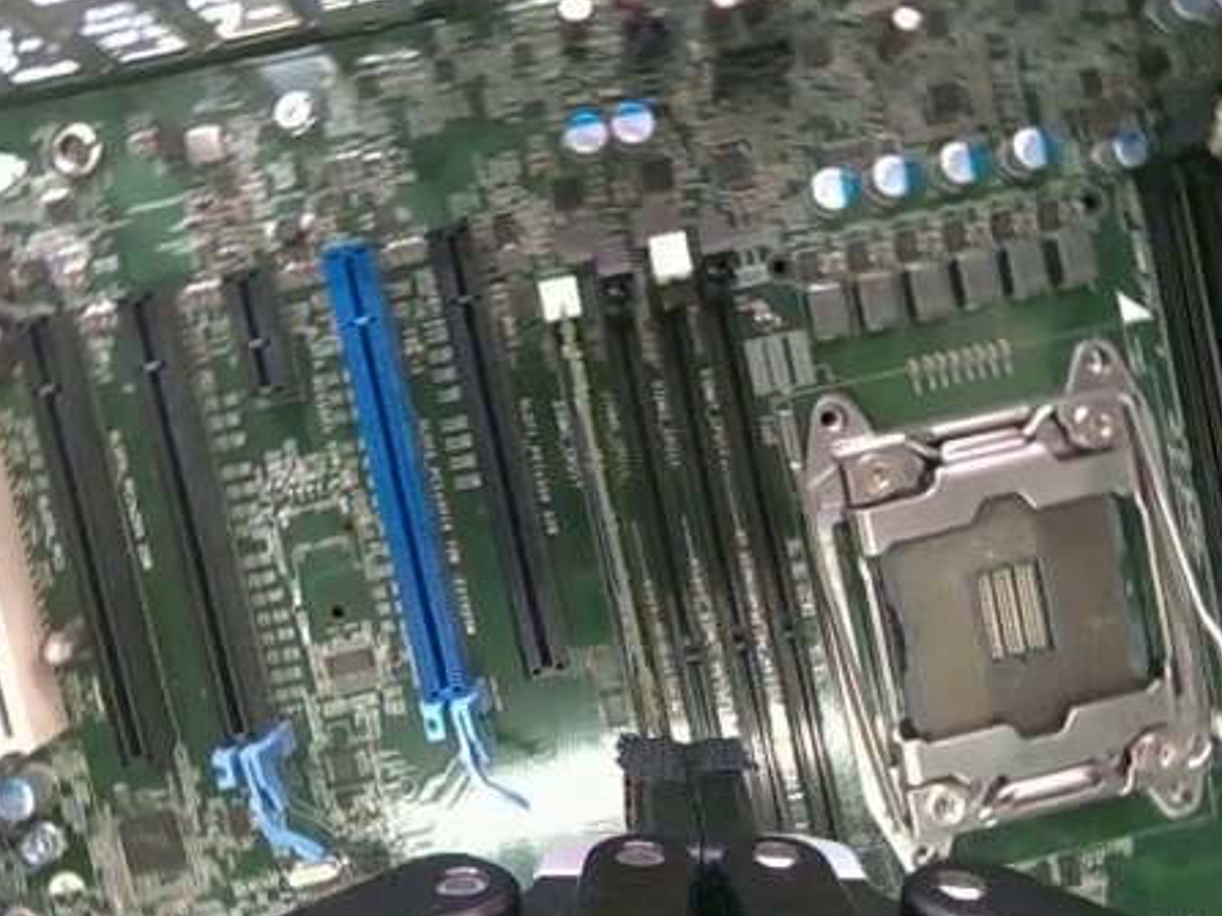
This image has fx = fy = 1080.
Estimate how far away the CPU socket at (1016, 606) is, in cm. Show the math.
Physical size ≈ 8.3 cm
Endpoints: (979, 417), (1057, 809)
Apparent size = √((1057 − 979)² + (809 − 417)²) = 400 px
Distance = focal length × physical size / apparent size = 1080 × 8.3 / 400 = 22.4 cm
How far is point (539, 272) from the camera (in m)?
0.22
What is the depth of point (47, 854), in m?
0.21
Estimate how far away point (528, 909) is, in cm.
10.3
